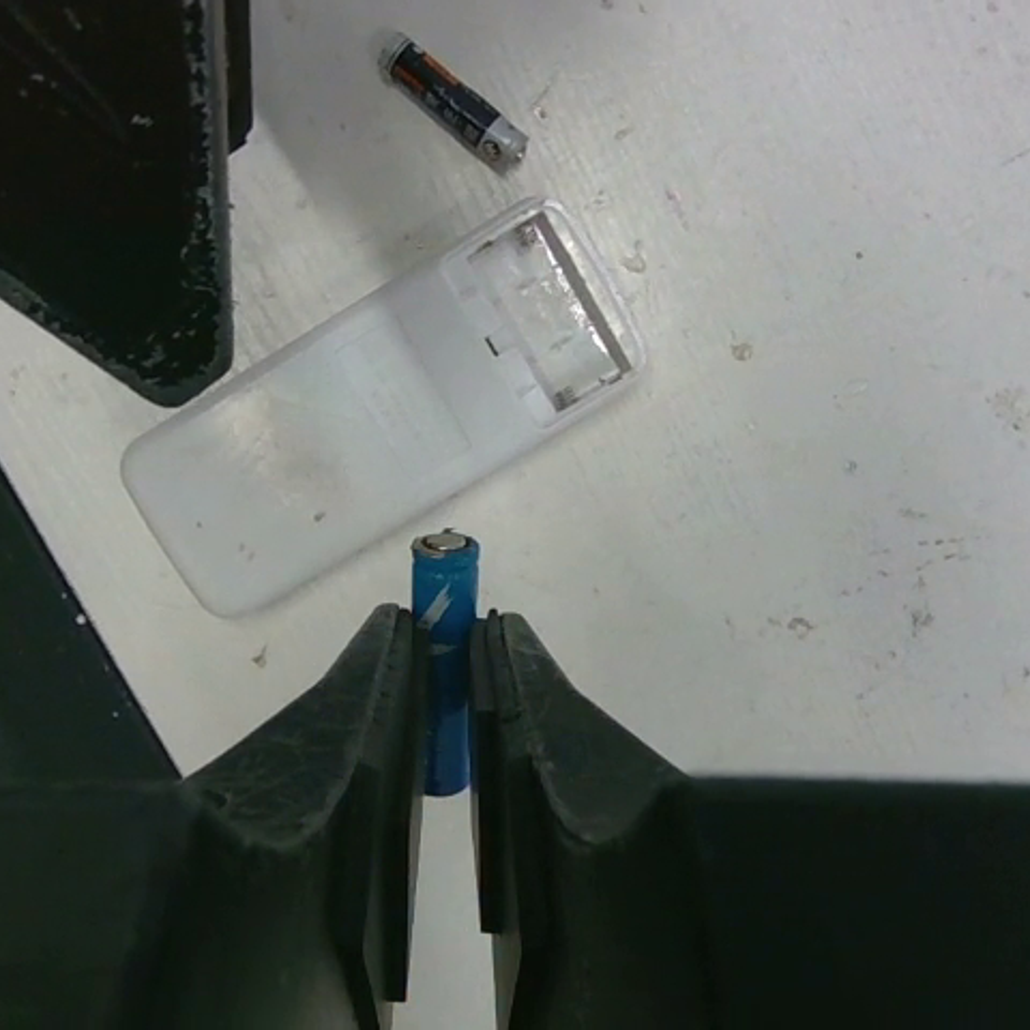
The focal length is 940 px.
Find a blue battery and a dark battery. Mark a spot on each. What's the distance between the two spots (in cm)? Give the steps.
Blue battery: at (443, 584), depth ≈ 13.8 cm
Dark battery: at (417, 74), depth ≈ 23.0 cm
Difference across the image ≈ 12.0 cm
Depth difference = 23.0 - 13.8 = 9.2 cm
Straight-line distance = √(difference across the image² + depth difference²) = √(12.0² + 9.2²) = 15.1 cm
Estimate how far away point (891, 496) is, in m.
0.253
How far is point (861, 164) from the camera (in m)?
0.241
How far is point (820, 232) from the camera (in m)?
0.243
